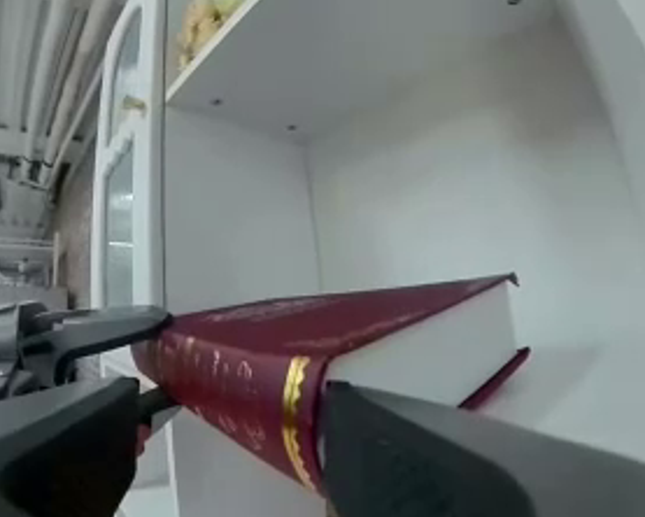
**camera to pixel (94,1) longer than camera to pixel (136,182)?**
yes

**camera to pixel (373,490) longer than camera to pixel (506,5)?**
no

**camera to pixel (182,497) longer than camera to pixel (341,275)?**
no

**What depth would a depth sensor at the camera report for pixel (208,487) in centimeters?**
34.4 centimetres

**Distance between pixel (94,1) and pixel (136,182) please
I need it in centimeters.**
129.5 centimetres

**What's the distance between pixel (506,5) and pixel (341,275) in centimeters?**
37.2 centimetres

